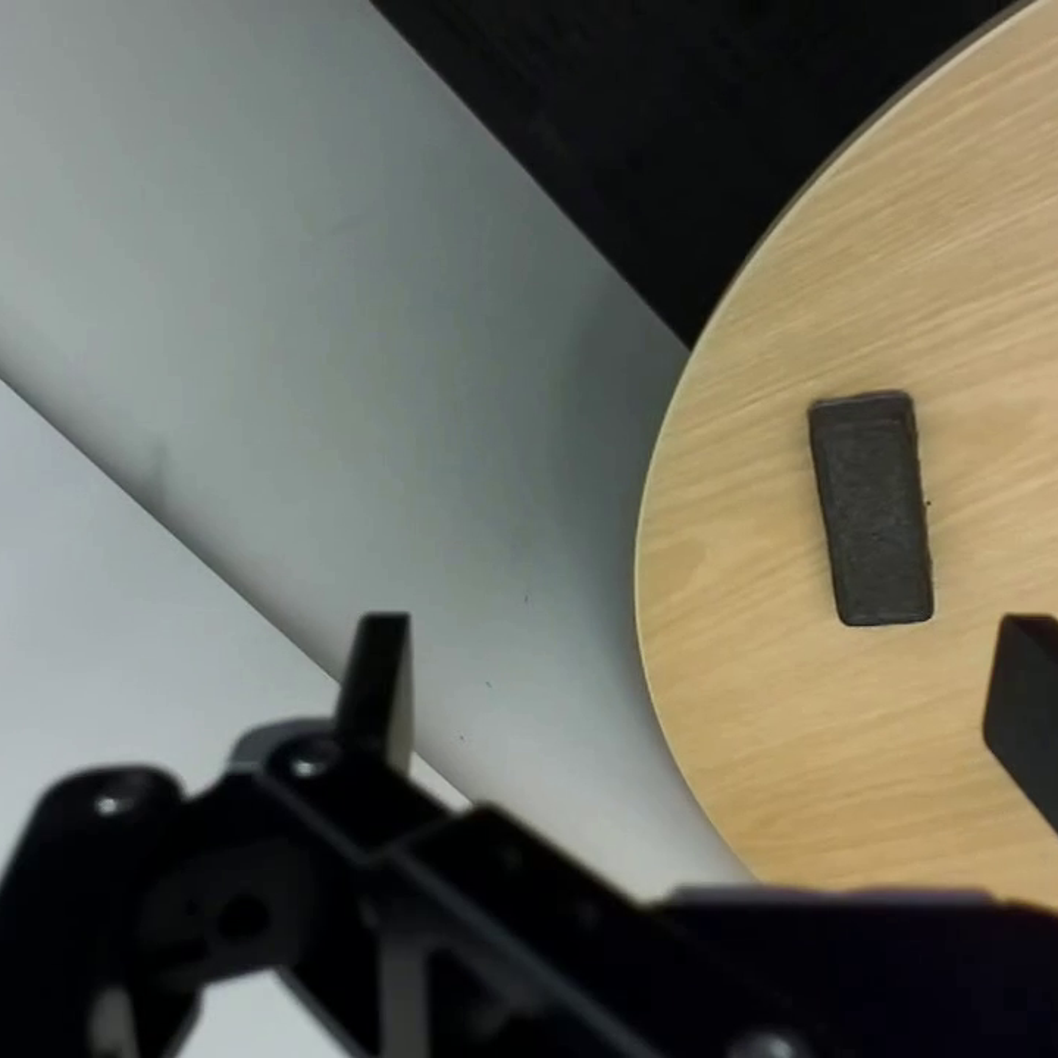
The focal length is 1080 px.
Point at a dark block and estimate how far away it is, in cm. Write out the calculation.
Pixel: (872, 507)
Opposite edges: (821, 515), (925, 504)
Size in pixels = √((925 - 821)² + (515 - 504)²) = 105 px
Real size ≈ 5.1 cm
Distance = focal length × real size / size in pixels = 1080 × 5.1 / 105 = 52.5 cm
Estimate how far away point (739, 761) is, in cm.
70.3
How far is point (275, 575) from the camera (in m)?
0.632
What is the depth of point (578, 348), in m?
1.073
